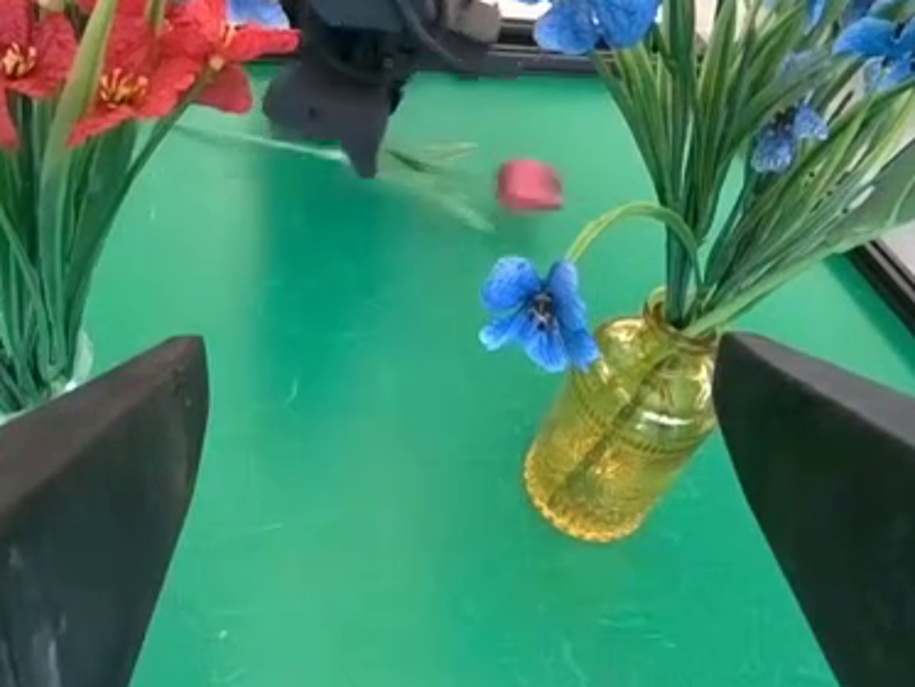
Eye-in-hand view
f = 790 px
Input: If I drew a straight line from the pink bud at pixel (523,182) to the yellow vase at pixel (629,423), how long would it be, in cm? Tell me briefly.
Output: The distance is about 26.9 centimetres.
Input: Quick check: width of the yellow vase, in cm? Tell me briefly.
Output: Roughly 5.9 centimetres.
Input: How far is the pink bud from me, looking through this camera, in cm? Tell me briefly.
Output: Around 55.8 centimetres.
